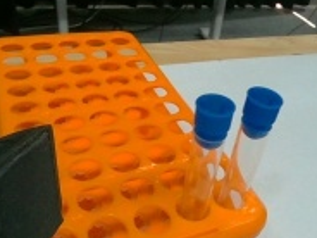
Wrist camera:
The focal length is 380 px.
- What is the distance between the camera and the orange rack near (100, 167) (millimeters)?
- 216 mm.
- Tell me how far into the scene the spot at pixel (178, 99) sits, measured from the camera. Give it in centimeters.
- 28.0 cm.
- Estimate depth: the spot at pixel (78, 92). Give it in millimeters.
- 277 mm.
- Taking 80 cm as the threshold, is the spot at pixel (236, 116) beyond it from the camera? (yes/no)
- No.
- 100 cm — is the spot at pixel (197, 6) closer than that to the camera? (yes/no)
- No.
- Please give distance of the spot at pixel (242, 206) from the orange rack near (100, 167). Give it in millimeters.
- 81 mm.
